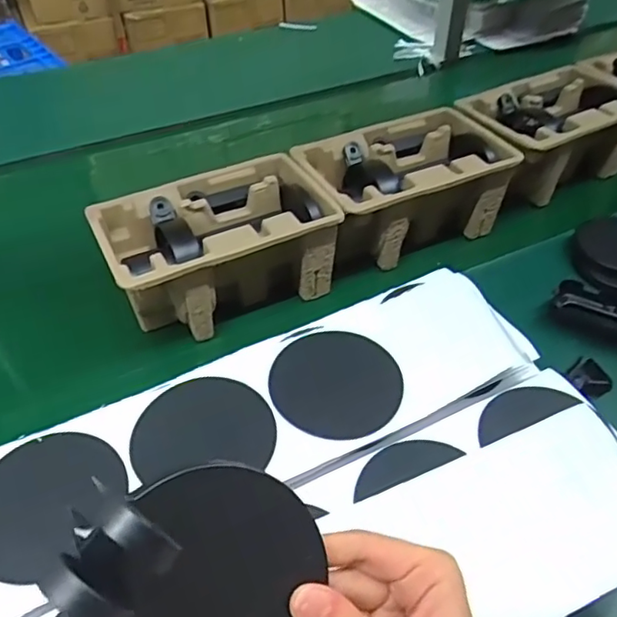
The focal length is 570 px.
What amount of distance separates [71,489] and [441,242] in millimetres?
509

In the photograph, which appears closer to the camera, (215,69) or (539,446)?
(539,446)

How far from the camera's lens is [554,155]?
0.692 metres

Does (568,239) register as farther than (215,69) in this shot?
No

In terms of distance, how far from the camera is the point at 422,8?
1250mm

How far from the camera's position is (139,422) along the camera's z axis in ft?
1.275

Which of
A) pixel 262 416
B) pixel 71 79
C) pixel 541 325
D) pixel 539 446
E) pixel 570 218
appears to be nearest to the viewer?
pixel 262 416

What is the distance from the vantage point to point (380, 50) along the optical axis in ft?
3.761

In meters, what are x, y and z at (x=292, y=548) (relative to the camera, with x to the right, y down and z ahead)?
(-0.007, 0.106, 0.252)

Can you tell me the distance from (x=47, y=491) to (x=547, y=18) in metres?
1.314

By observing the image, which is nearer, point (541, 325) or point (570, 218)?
point (541, 325)

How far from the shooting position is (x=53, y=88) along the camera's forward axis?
1.197 meters

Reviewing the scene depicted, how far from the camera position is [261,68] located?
120.6 cm

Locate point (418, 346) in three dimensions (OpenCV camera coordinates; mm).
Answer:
(86, 30, 446)

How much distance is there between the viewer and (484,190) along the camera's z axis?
0.645 metres

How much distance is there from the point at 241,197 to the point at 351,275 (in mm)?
153

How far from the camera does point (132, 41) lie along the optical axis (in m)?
1.773

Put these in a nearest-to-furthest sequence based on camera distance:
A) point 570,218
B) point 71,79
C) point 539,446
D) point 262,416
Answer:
point 262,416, point 539,446, point 570,218, point 71,79

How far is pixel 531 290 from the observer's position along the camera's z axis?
1.947 ft

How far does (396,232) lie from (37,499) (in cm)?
42.2

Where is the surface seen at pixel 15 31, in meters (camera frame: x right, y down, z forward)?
(-0.782, -0.741, 1.530)

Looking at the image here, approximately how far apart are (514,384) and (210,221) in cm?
34.3

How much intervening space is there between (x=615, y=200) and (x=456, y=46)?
44.7 cm
